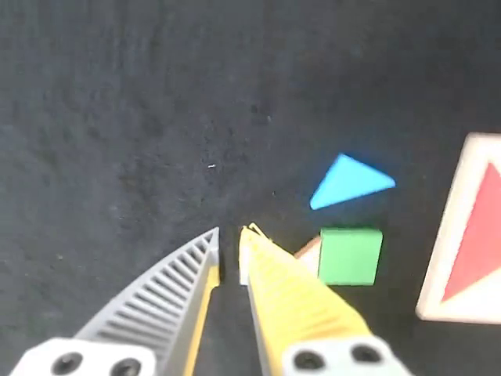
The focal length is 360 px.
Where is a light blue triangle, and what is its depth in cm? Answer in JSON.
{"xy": [350, 182], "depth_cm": 19.3}
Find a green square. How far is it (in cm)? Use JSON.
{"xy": [350, 255], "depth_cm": 20.9}
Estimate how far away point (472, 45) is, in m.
0.172
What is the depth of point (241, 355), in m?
0.252
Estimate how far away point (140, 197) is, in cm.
20.2
